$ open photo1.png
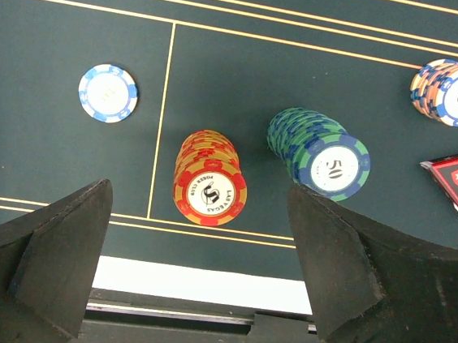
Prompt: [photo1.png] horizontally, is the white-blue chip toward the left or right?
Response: left

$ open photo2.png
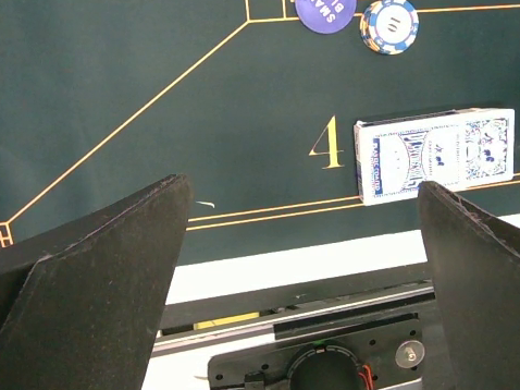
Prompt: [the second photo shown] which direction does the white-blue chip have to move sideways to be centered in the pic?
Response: left

